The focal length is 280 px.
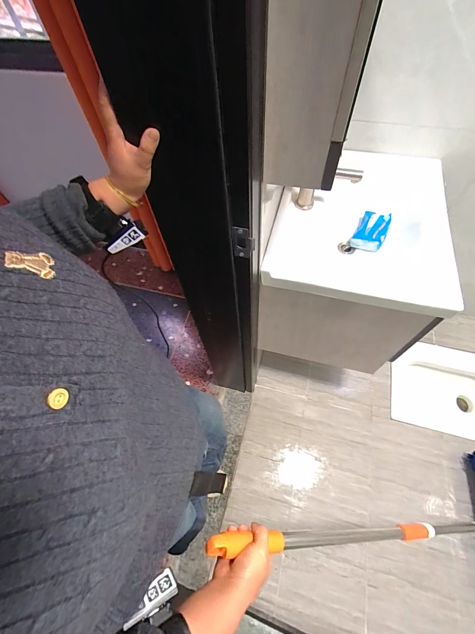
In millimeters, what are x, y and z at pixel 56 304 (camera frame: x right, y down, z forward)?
(-131, -9, 203)

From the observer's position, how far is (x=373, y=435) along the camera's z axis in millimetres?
1178

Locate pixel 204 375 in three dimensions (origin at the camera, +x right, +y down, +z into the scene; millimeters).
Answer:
(-151, 267, 1294)

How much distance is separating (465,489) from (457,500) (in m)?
0.055

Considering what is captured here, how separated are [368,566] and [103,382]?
4.119ft

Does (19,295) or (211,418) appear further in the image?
(211,418)

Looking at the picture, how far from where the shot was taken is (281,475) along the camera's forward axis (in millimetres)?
1124

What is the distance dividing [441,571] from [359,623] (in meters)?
0.333

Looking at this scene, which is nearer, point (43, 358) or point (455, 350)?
point (43, 358)

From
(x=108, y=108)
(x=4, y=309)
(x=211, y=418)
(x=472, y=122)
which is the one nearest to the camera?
(x=4, y=309)

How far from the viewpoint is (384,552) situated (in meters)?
1.001

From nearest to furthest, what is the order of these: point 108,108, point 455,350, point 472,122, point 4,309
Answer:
1. point 4,309
2. point 108,108
3. point 472,122
4. point 455,350

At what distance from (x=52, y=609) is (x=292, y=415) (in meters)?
1.176

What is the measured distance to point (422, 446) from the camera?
114.4cm

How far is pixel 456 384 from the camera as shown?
133.5 cm

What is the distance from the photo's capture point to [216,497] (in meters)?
1.074

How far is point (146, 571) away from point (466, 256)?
1535mm

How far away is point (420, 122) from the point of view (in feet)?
2.750

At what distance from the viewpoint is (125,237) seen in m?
0.446

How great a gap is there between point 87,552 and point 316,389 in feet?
3.994

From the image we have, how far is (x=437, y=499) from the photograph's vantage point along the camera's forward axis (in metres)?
1.059

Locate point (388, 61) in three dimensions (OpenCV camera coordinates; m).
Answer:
(0.393, -0.663, 0.730)
